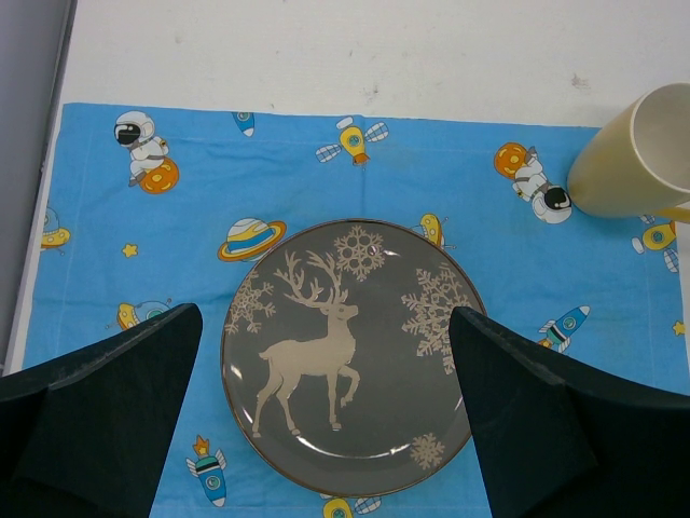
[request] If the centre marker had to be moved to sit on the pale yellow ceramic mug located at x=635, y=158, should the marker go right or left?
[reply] right
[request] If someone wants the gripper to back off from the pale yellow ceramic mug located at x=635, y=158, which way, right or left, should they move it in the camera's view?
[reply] left
